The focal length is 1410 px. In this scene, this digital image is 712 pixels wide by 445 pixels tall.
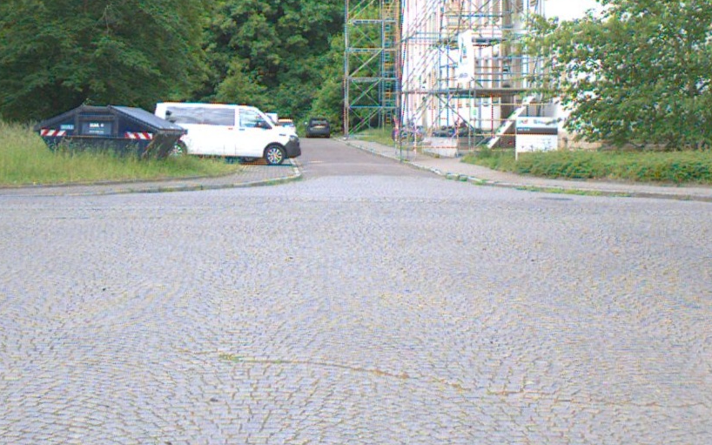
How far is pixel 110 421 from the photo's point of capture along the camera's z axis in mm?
7096

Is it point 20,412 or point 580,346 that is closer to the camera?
point 20,412

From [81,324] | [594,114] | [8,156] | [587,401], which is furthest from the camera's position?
[594,114]

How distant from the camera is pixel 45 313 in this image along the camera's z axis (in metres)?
10.9

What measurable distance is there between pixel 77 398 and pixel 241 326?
274 centimetres

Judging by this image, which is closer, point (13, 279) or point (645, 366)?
point (645, 366)

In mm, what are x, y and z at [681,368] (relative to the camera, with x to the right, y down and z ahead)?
(2027, 863, 8938)

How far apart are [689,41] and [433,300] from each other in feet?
83.1

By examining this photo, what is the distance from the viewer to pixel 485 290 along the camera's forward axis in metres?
12.6

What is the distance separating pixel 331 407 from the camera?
7396mm

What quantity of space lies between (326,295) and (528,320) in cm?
197

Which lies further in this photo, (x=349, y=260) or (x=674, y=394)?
(x=349, y=260)

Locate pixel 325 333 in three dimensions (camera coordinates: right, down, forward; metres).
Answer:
(-0.21, 0.74, 9.99)

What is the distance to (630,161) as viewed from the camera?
113 feet

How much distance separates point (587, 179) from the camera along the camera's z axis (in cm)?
3469

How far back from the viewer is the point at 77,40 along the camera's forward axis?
212 ft

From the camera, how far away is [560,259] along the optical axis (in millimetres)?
15483

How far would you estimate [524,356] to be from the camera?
923 cm

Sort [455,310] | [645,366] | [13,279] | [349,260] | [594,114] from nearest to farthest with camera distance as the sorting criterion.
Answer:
[645,366] → [455,310] → [13,279] → [349,260] → [594,114]

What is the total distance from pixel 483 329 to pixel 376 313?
1059 millimetres

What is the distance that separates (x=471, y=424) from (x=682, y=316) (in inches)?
187

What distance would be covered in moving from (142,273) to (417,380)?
19.4ft

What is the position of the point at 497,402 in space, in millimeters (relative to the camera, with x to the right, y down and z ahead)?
(766, 928, 7754)
